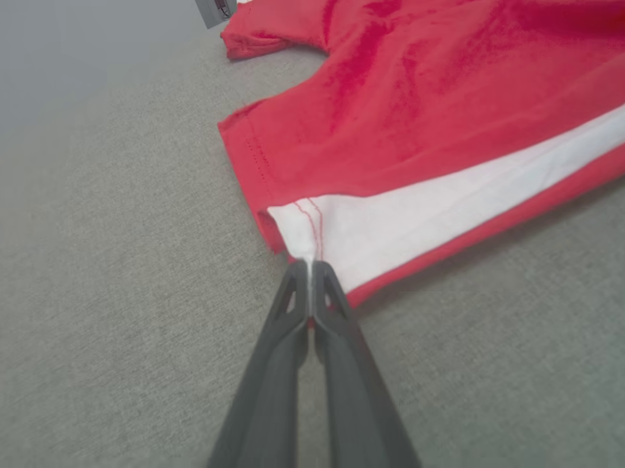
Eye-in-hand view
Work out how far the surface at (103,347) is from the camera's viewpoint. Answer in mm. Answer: 136 mm.
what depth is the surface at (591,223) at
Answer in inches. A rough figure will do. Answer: Somewhere near 5 in.
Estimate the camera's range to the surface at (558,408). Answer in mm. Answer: Somewhere near 101 mm.
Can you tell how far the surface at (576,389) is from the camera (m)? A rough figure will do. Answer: Roughly 0.10 m.
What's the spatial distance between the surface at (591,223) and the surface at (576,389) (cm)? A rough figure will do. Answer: I get 7 cm.
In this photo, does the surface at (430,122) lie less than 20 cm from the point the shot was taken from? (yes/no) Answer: Yes.
